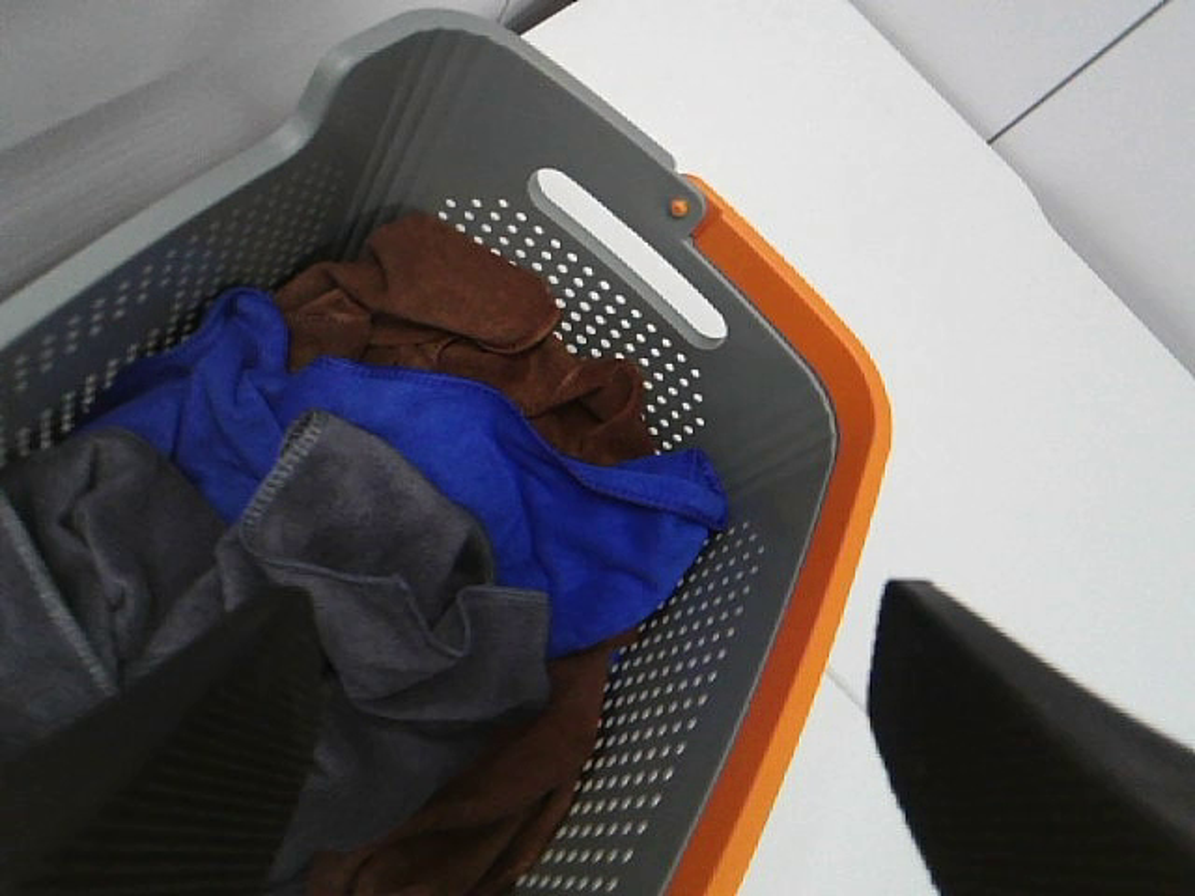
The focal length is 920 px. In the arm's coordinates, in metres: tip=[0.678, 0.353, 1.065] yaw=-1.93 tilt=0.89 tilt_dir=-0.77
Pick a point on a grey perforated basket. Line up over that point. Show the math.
Grey perforated basket: at (615, 139)
Where the gripper would land: (215, 772)
Offset right in the picture ≈ 0.092 m
Offset up in the picture ≈ 0.242 m
Picture right, in the arm's axes = (cos(yaw), sin(yaw)) = (cos(-1.93), sin(-1.93)) = (-0.352, -0.936)
Picture up, in the arm's axes = (-sin(yaw), cos(yaw)) = (0.936, -0.352)
Move = offset right × picture right + offset up × picture up = 0.092 × (-0.352, -0.936) + 0.242 × (0.936, -0.352) = (0.194, -0.171) m
Target = tip + move = (0.678, 0.353) + (0.194, -0.171) = (0.872, 0.182) m
Length of the move = √(0.194² + (-0.171)²) = 0.259 m
Lined up already (within 0.02 m)? 0.259 ≥ 0.02, so no
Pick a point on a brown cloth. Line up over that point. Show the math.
Brown cloth: at (450, 290)
Where the gripper would land: (215, 772)
Offset right in the picture ≈ 0.058 m
Offset up in the picture ≈ 0.212 m
Picture right, in the arm's axes = (cos(yaw), sin(yaw)) = (cos(-1.93), sin(-1.93)) = (-0.352, -0.936)
Picture up, in the arm's axes = (-sin(yaw), cos(yaw)) = (0.936, -0.352)
Move = offset right × picture right + offset up × picture up = 0.058 × (-0.352, -0.936) + 0.212 × (0.936, -0.352) = (0.178, -0.129) m
Target = tip + move = (0.678, 0.353) + (0.178, -0.129) = (0.856, 0.224) m
Length of the move = √(0.178² + (-0.129)²) = 0.220 m
Lined up already (within 0.02 m)? 0.220 ≥ 0.02, so no
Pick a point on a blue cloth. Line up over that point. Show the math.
Blue cloth: at (505, 476)
Where the gripper would land: (215, 772)
Offset right in the picture ≈ 0.101 m
Offset up in the picture ≈ 0.133 m
Picture right, in the arm's axes = (cos(yaw), sin(yaw)) = (cos(-1.93), sin(-1.93)) = (-0.352, -0.936)
Picture up, in the arm's axes = (-sin(yaw), cos(yaw)) = (0.936, -0.352)
Move = offset right × picture right + offset up × picture up = 0.101 × (-0.352, -0.936) + 0.133 × (0.936, -0.352) = (0.089, -0.141) m
Target = tip + move = (0.678, 0.353) + (0.089, -0.141) = (0.767, 0.212) m
Length of the move = √(0.089² + (-0.141)²) = 0.167 m
Lined up already (within 0.02 m)? 0.167 ≥ 0.02, so no
